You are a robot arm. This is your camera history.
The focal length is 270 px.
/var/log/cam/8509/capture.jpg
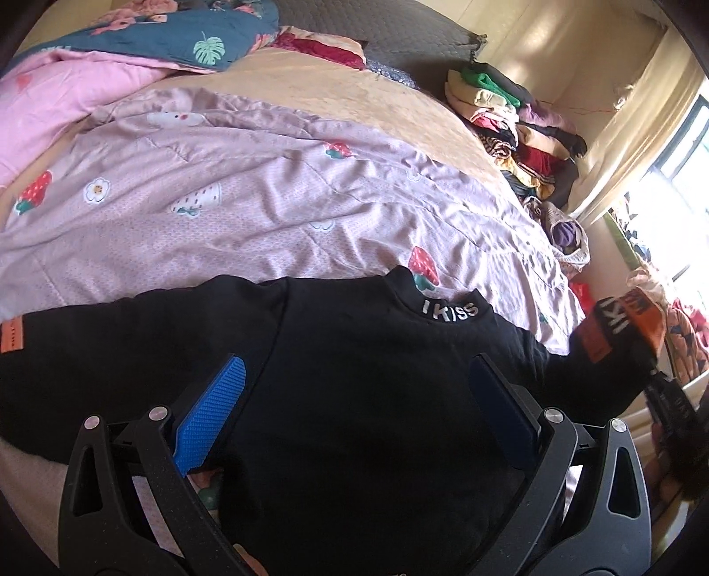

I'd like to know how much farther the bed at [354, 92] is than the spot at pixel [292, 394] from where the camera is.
58.9 cm.

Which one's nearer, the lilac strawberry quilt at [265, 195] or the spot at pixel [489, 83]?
The lilac strawberry quilt at [265, 195].

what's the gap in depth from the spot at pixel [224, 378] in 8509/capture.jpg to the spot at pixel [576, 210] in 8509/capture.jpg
121.1 cm.

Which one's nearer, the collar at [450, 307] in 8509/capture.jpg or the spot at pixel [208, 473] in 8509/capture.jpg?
The spot at pixel [208, 473] in 8509/capture.jpg.

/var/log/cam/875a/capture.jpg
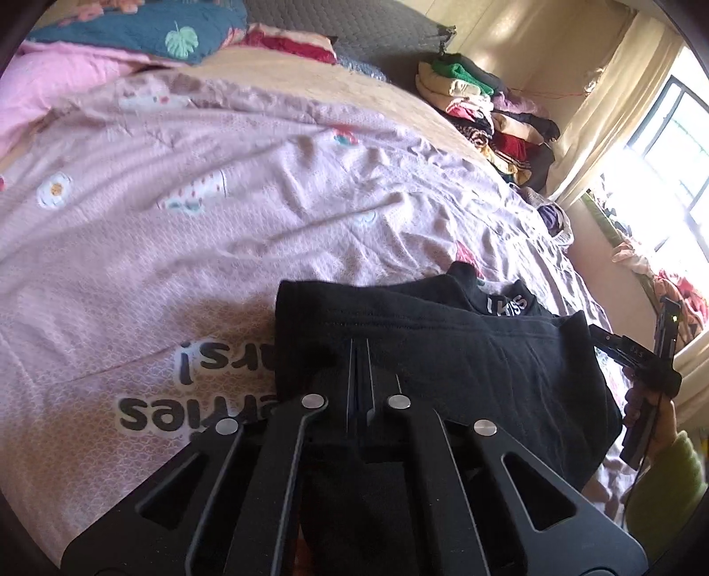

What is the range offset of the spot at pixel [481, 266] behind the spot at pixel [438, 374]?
16.8 cm.

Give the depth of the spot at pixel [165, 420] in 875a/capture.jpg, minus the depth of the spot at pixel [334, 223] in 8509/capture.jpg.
-21.9 cm.

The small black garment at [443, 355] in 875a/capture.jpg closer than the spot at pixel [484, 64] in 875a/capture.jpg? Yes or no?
Yes.

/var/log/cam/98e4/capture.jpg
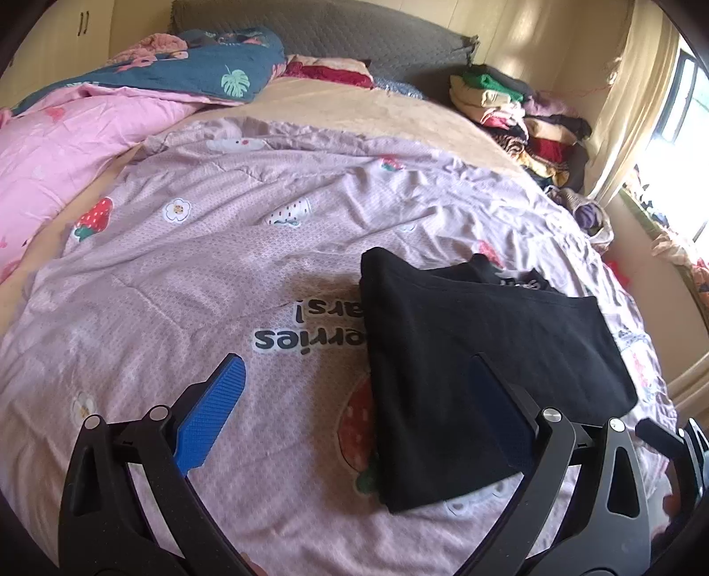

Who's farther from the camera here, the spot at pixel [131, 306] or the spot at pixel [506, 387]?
The spot at pixel [131, 306].

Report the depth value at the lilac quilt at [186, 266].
22.7 cm.

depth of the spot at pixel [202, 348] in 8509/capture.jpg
17.3 cm.

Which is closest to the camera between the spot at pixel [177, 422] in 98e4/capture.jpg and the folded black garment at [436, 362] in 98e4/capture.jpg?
The spot at pixel [177, 422] in 98e4/capture.jpg.

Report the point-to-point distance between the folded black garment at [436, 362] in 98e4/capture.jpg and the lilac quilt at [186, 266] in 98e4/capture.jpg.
23.9 cm.

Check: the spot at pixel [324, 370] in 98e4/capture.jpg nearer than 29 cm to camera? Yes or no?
Yes.

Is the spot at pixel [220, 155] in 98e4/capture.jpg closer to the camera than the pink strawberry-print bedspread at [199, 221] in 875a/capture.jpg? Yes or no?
No.

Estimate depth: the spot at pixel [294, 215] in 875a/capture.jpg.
21.9 cm.

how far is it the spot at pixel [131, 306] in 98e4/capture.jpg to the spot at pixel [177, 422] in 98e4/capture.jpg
19.5 cm.

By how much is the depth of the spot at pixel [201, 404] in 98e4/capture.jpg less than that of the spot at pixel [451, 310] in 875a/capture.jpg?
12.1 cm.

